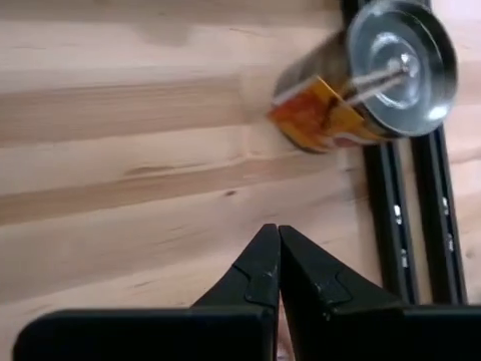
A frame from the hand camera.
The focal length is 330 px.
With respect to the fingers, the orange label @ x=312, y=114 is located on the right.
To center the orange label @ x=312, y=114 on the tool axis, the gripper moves 0.03 metres right and 0.02 metres up.
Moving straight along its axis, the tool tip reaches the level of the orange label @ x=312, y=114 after 0.12 metres.
